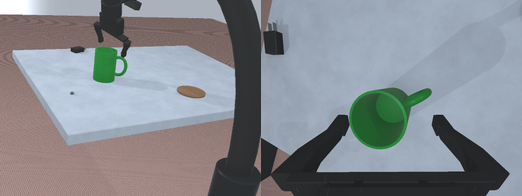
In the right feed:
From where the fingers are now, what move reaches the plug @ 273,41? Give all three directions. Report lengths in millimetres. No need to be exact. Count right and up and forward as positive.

[-236, 64, 174]

